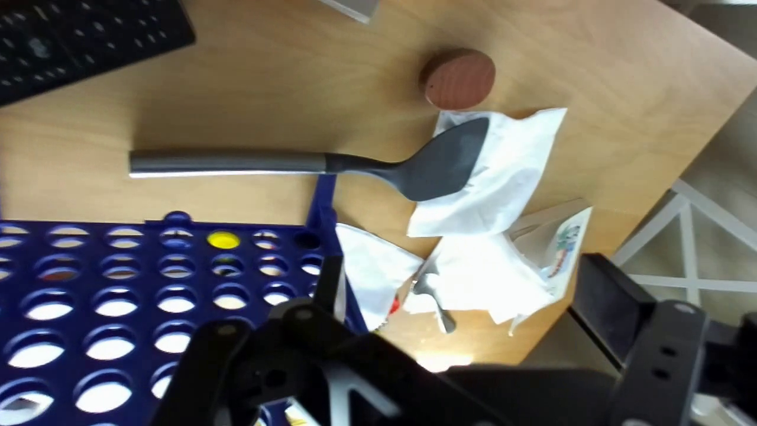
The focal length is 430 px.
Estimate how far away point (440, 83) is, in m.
0.382
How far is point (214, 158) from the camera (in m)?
0.373
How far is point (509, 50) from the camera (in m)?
0.415
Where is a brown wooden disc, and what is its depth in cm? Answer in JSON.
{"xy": [456, 81], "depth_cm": 38.7}
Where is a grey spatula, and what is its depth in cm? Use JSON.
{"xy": [429, 176], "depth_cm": 44.3}
